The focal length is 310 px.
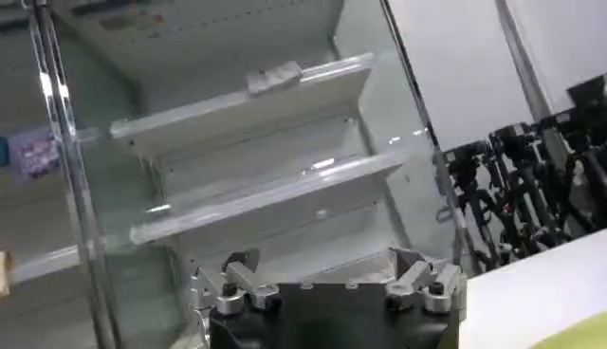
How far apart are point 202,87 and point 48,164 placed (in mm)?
666

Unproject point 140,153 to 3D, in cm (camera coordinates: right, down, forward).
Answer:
(-61.4, -9.5, 116.9)

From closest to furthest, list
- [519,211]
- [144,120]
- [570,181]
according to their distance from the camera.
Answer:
1. [144,120]
2. [519,211]
3. [570,181]

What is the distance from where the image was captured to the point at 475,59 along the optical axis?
1.708 meters

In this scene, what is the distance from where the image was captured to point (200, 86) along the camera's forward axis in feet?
4.535

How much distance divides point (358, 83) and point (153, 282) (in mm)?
1005

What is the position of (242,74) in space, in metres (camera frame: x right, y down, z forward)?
(-0.281, -0.470, 1.413)

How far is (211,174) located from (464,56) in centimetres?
147.4

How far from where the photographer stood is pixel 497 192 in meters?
1.038

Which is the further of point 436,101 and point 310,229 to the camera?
point 436,101

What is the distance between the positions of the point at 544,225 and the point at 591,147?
394mm

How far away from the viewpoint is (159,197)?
1265 mm

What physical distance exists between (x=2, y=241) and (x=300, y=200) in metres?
1.160

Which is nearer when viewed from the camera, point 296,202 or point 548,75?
point 296,202

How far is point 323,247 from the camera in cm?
129.4

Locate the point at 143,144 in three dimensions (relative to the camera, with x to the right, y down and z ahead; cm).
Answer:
(-56.4, -11.9, 109.4)

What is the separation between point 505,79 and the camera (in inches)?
67.66

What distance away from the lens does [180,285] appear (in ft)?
3.982

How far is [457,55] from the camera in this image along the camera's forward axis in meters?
1.697

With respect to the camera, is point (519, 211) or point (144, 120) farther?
point (519, 211)

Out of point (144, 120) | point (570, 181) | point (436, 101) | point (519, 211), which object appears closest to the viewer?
point (144, 120)

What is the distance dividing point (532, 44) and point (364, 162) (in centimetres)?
152.3

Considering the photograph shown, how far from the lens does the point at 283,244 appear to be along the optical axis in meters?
1.280
